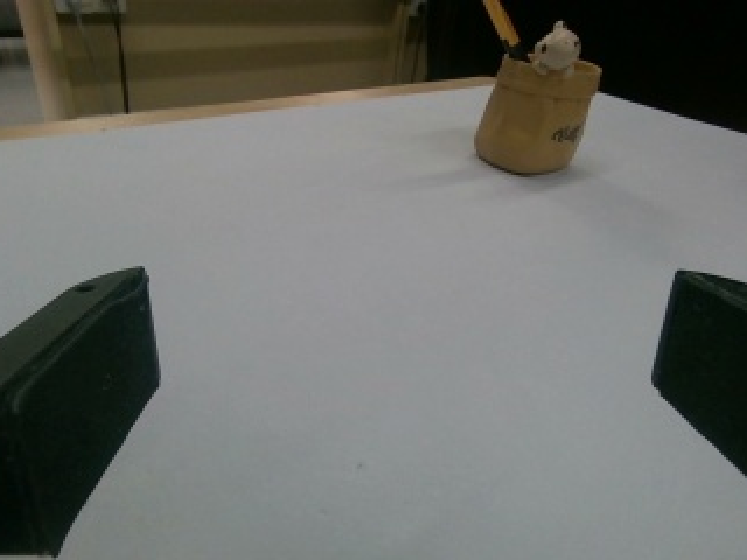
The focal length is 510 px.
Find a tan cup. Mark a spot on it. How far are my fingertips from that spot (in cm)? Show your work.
Where the fingertips would meet: pixel (397, 289), depth ≈ 11.2 cm
Tan cup: pixel (533, 122), depth ≈ 37.0 cm
Forward = object depth - fingertip depth = 37.0 - 11.2 = 25.8 cm
Right of the fingertips ≈ 12.3 cm
Down from the fingertips ≈ -11.8 cm
Total distance = √(forward² + right² + down²) = √(25.8² + 12.3² + (-11.8)²) = 30.9 cm
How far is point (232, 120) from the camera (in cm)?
44.0
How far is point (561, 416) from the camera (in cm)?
19.2
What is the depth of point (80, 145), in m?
0.36
